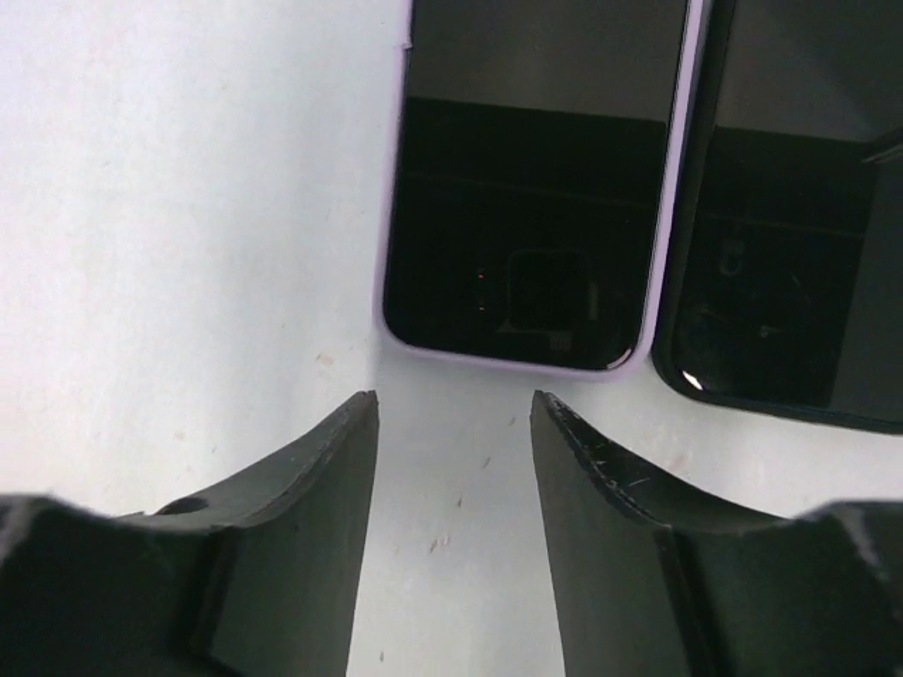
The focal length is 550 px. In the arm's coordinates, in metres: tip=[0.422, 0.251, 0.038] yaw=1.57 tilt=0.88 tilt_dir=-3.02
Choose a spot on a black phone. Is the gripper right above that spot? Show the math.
Black phone: pixel (543, 119)
Spot straight below the gripper: (459, 399)
Error right in the image ≈ 0.025 m
Error up in the image ≈ 0.075 m
Image right, in the arm's axes = (cos(yaw), sin(yaw)) = (cos(1.57), sin(1.57)) = (0.001, 1.000)
Image up, in the arm's axes = (-sin(yaw), cos(yaw)) = (-1.000, 0.001)
Move = error right × image right + error up × image up = 0.025 × (0.001, 1.000) + 0.075 × (-1.000, 0.001) = (-0.075, 0.025) m
Goal = tip + move = (0.422, 0.251) + (-0.075, 0.025) = (0.347, 0.276) m
Length of the move = √((-0.075)² + 0.025²) = 0.079 m
Lined up (within 0.02 m)? 0.079 ≥ 0.02, so no
